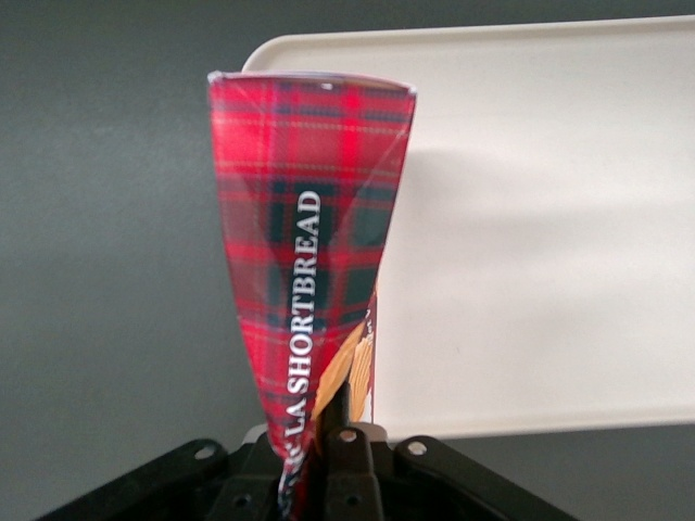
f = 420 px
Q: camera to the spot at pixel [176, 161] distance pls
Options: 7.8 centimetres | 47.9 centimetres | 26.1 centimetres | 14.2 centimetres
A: 26.1 centimetres
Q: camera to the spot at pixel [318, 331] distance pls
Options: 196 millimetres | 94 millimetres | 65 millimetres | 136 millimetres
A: 94 millimetres
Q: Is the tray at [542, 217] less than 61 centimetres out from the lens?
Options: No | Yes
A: Yes
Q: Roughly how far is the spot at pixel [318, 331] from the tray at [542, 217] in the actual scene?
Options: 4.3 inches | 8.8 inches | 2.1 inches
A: 8.8 inches
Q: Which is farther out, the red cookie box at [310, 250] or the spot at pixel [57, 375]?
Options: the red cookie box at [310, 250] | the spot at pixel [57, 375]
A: the spot at pixel [57, 375]
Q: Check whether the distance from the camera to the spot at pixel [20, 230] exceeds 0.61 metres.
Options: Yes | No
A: No
